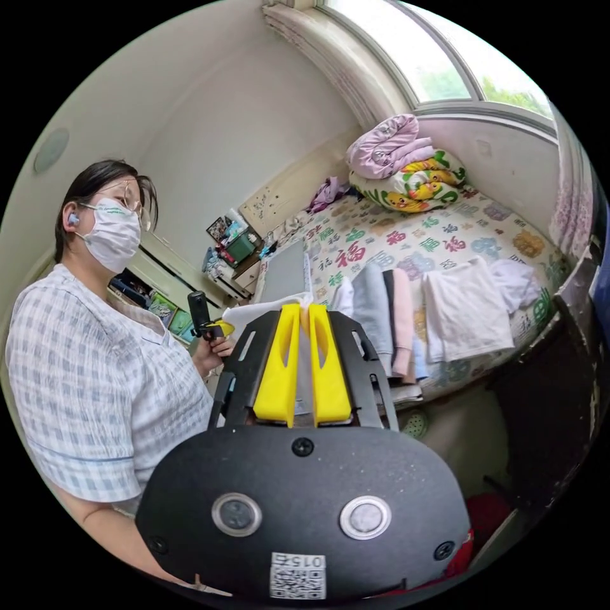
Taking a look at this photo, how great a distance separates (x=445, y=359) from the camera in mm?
427

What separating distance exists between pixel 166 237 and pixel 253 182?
1.693 m

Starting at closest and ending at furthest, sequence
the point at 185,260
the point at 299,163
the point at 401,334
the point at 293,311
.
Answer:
the point at 293,311 → the point at 401,334 → the point at 299,163 → the point at 185,260

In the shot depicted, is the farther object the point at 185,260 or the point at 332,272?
the point at 185,260

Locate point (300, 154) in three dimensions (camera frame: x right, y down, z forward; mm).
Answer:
(-86, -1827, 1652)

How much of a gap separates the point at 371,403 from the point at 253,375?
4.9 centimetres

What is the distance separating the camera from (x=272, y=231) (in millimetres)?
2192

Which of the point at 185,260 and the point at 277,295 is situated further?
the point at 185,260

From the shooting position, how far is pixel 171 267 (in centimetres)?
234.8

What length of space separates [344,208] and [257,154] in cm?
129.6

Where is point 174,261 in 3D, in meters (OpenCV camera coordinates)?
(-2.193, -0.784, 2.409)

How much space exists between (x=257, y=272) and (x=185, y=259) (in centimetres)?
150.7

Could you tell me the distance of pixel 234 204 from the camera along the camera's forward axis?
2.052 meters

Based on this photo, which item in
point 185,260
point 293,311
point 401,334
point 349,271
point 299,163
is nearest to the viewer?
point 293,311

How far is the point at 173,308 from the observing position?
2263 mm

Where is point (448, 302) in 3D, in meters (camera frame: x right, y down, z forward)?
(0.450, -0.020, 0.463)

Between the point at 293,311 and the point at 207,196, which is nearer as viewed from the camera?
the point at 293,311

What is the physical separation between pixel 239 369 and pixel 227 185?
2.619m

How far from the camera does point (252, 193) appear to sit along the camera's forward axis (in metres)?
1.974

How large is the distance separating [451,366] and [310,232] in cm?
166.1

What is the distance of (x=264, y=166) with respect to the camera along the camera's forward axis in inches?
68.58

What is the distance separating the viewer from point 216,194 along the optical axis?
75.76 inches

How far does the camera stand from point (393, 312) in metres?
0.421
